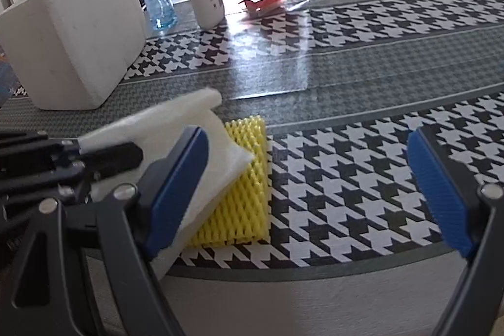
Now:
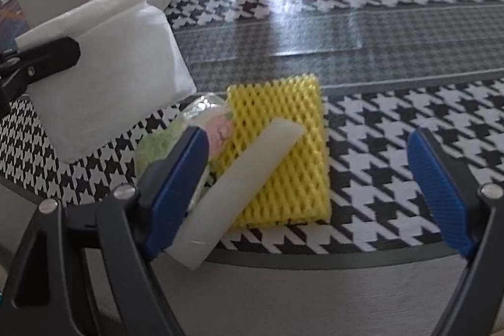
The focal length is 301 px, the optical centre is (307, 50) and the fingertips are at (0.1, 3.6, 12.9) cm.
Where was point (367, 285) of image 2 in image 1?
[302, 295]
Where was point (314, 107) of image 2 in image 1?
[258, 145]
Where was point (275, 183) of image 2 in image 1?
[223, 209]
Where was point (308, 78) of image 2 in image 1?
[255, 119]
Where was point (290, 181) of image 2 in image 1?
[236, 209]
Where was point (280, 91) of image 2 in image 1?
[231, 132]
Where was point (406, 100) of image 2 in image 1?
[342, 134]
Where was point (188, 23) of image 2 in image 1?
[157, 71]
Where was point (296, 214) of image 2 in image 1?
[239, 235]
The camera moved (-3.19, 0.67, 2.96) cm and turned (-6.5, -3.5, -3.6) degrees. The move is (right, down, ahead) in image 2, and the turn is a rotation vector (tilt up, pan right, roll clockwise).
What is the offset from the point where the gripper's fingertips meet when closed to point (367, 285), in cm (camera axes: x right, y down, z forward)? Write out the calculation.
In image 1: (302, 295)
Lens distortion: too large to triangulate
Depth by eye ~ 11.0 cm
Right of the camera ~ 2.9 cm
Down from the camera ~ 11.4 cm
From the fingertips = (right, down, depth) - fingertips = (2.9, 11.4, 11.0) - (0.1, 3.6, 12.9) = (2.8, 7.8, -1.9) cm
Would the fingertips close on that exact spot? no
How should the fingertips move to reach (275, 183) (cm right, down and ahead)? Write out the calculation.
In image 1: (223, 209)
Lens distortion: too large to triangulate
Depth by eye ~ 15.5 cm
Right of the camera ~ -1.8 cm
Down from the camera ~ 7.4 cm
From the fingertips = (right, down, depth) - fingertips = (-1.8, 7.4, 15.5) - (0.1, 3.6, 12.9) = (-1.9, 3.8, 2.6) cm
Would the fingertips close on that exact spot? no
